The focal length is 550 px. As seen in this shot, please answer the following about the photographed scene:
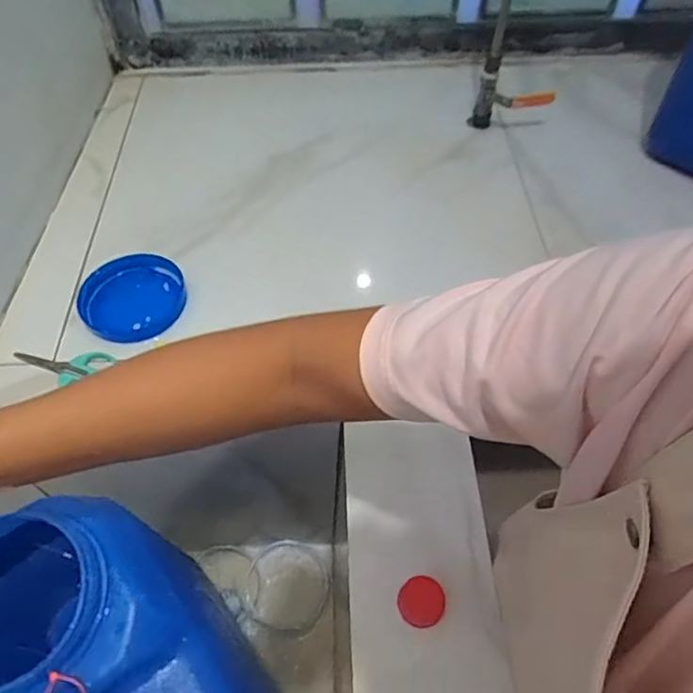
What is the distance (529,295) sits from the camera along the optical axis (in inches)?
10.17

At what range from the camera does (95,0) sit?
84.3cm

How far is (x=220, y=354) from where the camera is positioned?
328 mm

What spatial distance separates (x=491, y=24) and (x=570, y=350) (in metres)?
1.039

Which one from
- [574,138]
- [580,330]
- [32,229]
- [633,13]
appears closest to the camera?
[580,330]

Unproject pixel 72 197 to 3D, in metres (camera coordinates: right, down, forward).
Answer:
(-0.412, -0.224, 0.823)

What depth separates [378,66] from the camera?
101.9 centimetres

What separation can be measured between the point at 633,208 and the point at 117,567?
0.875m

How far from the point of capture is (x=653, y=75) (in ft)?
3.756

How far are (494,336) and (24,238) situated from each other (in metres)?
0.675

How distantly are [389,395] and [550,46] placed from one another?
1083mm

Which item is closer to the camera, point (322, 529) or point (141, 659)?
point (141, 659)

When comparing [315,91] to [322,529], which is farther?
[315,91]

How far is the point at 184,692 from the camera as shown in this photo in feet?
1.323

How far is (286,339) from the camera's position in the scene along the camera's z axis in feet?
1.116

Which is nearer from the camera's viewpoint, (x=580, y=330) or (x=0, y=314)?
(x=580, y=330)

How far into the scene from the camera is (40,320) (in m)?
0.832

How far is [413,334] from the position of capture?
28.7 cm

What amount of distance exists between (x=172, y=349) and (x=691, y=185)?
35.80 inches

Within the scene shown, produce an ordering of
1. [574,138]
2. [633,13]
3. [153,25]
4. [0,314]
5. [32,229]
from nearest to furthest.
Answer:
[0,314] → [32,229] → [153,25] → [574,138] → [633,13]

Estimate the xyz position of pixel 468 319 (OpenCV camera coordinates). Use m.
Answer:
(0.060, -0.013, 0.271)

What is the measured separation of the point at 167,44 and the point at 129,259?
1.511 ft

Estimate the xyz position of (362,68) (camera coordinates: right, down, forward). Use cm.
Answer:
(3.0, -51.4, 101.4)
